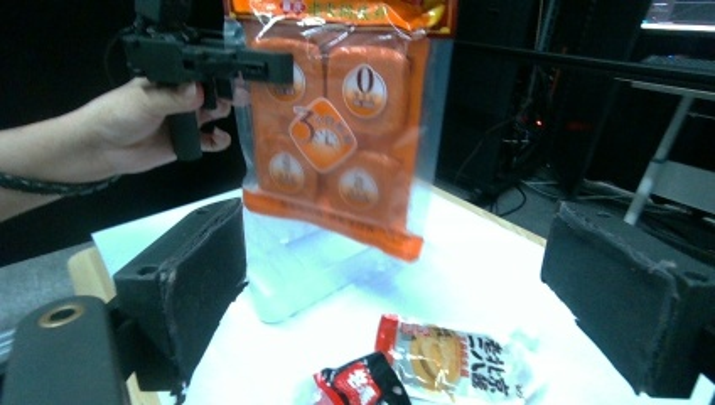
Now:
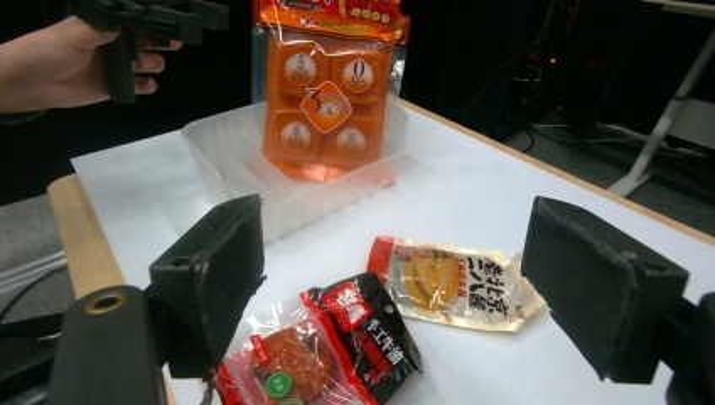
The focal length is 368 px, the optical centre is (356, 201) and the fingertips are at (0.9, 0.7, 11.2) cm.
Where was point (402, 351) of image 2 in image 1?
out of view
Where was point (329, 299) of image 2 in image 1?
[341, 380]
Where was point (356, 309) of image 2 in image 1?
[366, 390]
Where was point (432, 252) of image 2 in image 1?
[435, 330]
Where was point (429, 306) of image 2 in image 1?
[434, 386]
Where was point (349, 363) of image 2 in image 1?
out of view
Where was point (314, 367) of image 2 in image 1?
out of view
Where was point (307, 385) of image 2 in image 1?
out of view
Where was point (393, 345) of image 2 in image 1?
out of view
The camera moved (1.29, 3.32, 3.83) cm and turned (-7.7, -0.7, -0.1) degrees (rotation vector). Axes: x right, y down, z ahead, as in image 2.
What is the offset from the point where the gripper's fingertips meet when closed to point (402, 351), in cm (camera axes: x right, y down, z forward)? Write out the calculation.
Match in image 1: out of view, so can't triangulate
Estimated depth ≈ 26.2 cm
Right of the camera = (x − centre x) × depth / focal length = (402 − 356) × 26.2 / 368 = 3.3 cm
Down from the camera = (y − centre y) × depth / focal length = (351 − 201) × 26.2 / 368 = 10.7 cm
From the fingertips = (right, down, depth) − fingertips = (3.3, 10.7, 26.2) − (0.9, 0.7, 11.2) = (2.4, 10.0, 15.0) cm
Between the fingers? no
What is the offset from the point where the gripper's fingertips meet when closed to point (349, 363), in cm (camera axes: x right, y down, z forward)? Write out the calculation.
Match in image 1: out of view, so can't triangulate
Estimated depth ≈ 27.1 cm
Right of the camera = (x − centre x) × depth / focal length = (349 − 356) × 27.1 / 368 = -0.5 cm
Down from the camera = (y − centre y) × depth / focal length = (363 − 201) × 27.1 / 368 = 11.9 cm
From the fingertips = (right, down, depth) − fingertips = (-0.5, 11.9, 27.1) − (0.9, 0.7, 11.2) = (-1.4, 11.2, 15.9) cm
Between the fingers? no
